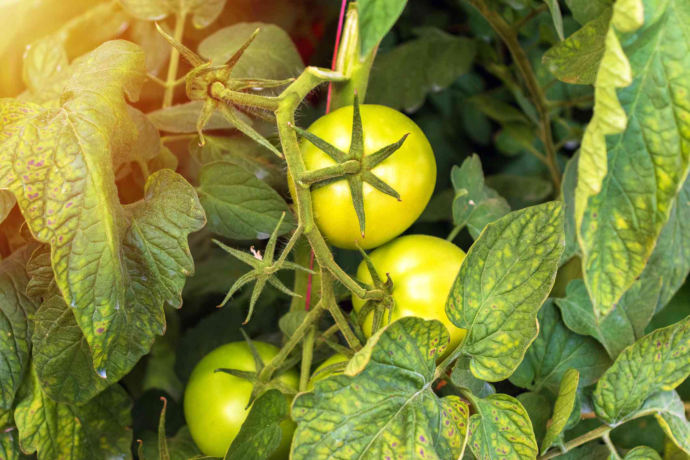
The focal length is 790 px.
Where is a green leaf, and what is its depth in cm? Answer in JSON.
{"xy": [141, 294], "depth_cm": 34.2}
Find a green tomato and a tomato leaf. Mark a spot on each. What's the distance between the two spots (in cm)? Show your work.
Green tomato: at (391, 171), depth ≈ 34.1 cm
Tomato leaf: at (506, 287), depth ≈ 32.9 cm
Offset across the image ≈ 6.8 cm
Depth offset = 34.1 - 32.9 = 1.2 cm
Distance = √(offset across the image² + depth offset²) = √(6.8² + 1.2²) = 6.9 cm
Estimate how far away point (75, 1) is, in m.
0.51
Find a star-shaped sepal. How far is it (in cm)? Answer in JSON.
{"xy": [350, 165], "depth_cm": 32.7}
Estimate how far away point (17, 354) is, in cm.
36.3
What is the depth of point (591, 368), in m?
0.40
